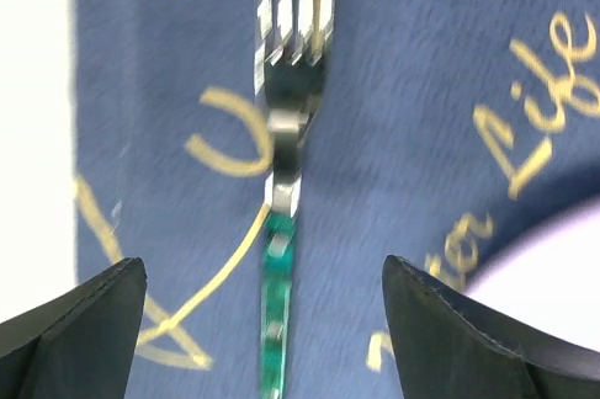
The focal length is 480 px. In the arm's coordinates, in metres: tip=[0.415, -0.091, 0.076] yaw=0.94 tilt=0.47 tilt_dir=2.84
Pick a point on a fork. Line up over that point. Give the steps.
Fork: pixel (283, 158)
Spot straight below the gripper: (281, 210)
Error right in the picture ≈ 0.000 m
Error up in the picture ≈ 0.021 m
Picture right, in the arm's axes = (cos(yaw), sin(yaw)) = (cos(0.94), sin(0.94)) = (0.590, 0.808)
Picture up, in the arm's axes = (-sin(yaw), cos(yaw)) = (-0.808, 0.590)
Move = error right × picture right + error up × picture up = 0.000 × (0.590, 0.808) + 0.021 × (-0.808, 0.590) = (-0.017, 0.012) m
Target = tip + move = (0.415, -0.091) + (-0.017, 0.012) = (0.398, -0.079) m
Distance to move = √((-0.017)² + 0.012²) = 0.021 m
Lined up to begin with (within 0.02 m)? 0.021 ≥ 0.02, so no
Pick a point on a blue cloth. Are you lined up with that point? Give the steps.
Blue cloth: pixel (413, 59)
Spot straight below the gripper: (281, 210)
Error right in the picture ≈ 0.043 m
Error up in the picture ≈ 0.058 m
Picture right, in the arm's axes = (cos(yaw), sin(yaw)) = (cos(0.94), sin(0.94)) = (0.590, 0.808)
Picture up, in the arm's axes = (-sin(yaw), cos(yaw)) = (-0.808, 0.590)
Move = error right × picture right + error up × picture up = 0.043 × (0.590, 0.808) + 0.058 × (-0.808, 0.590) = (-0.021, 0.069) m
Target = tip + move = (0.415, -0.091) + (-0.021, 0.069) = (0.394, -0.022) m
Distance to move = √((-0.021)² + 0.069²) = 0.072 m
Lined up (within 0.02 m)? 0.072 ≥ 0.02, so no
